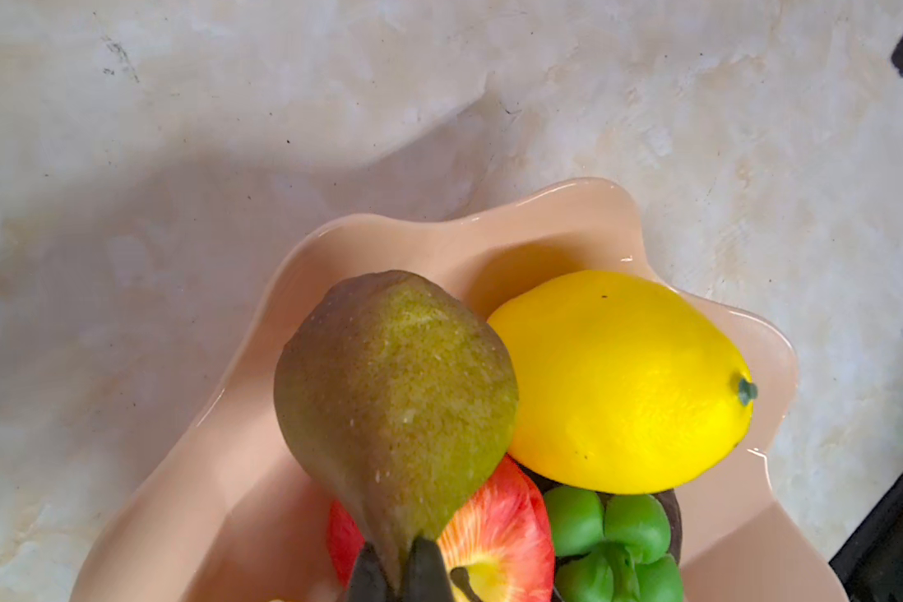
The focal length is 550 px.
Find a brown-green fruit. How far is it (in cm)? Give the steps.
Location: (395, 391)
Opposite edges: (293, 335), (479, 487)
Span in pixels = sqrt((479 - 293)^2 + (487 - 335)^2) = 240 px
Physical span: about 4.6 cm
Depth = focal length * physical span / span in pixels = 550 * 4.6 / 240 = 10.5 cm
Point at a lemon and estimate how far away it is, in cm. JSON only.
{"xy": [636, 384], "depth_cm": 14.5}
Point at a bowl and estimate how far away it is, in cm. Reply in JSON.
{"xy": [214, 542], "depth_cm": 16.4}
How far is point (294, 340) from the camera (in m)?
0.117
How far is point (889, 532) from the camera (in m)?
0.304
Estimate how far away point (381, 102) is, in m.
0.233
